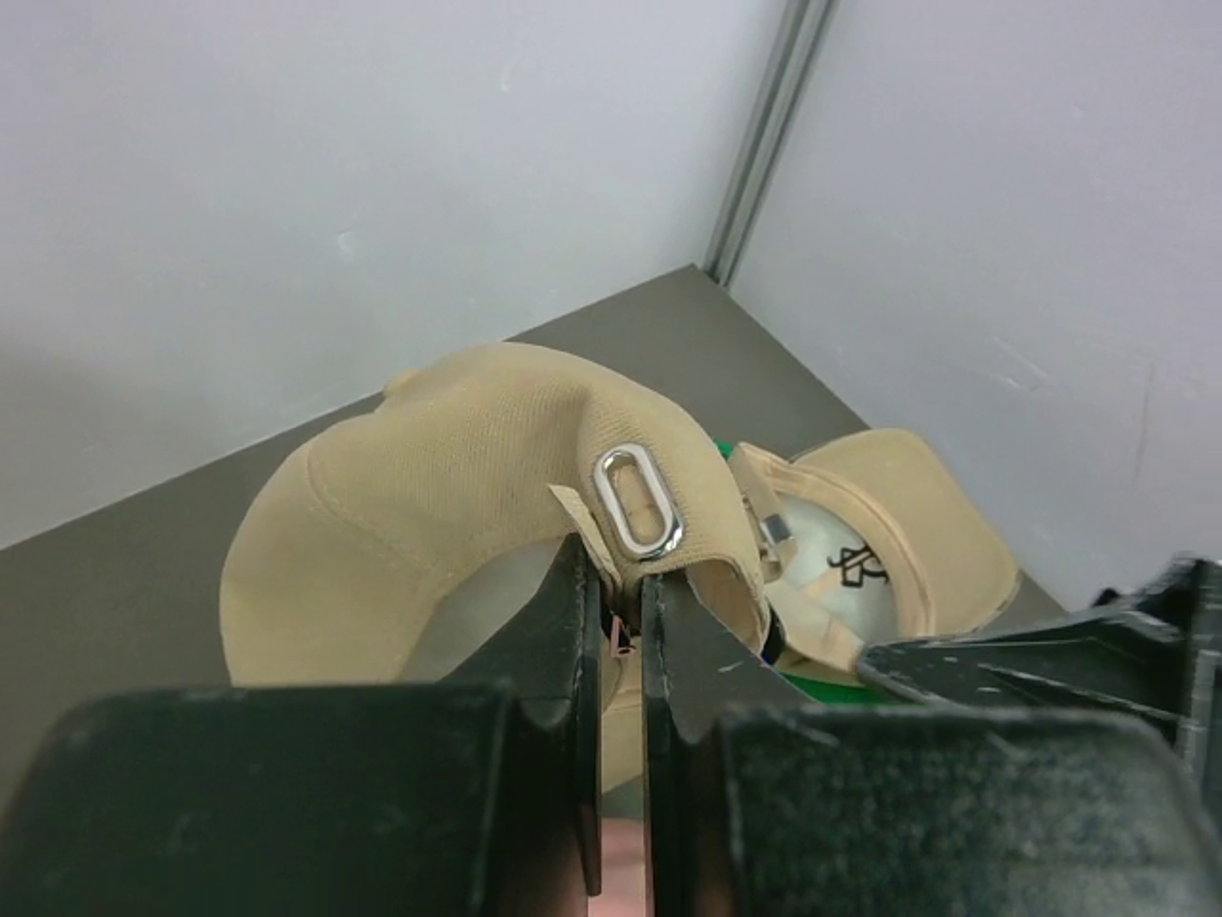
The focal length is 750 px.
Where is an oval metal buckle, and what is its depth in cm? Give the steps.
Position in the image: (621, 453)
Endpoints: (612, 447), (662, 555)
Apparent span = √((662 − 612)² + (555 − 447)²) = 119 px
Real span ≈ 2.0 cm
Distance from the camera = focal length × real span / apparent span = 750 × 2.0 / 119 = 12.6 cm
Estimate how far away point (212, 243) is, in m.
0.470
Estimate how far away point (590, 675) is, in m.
0.082
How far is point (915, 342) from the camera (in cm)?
70.8
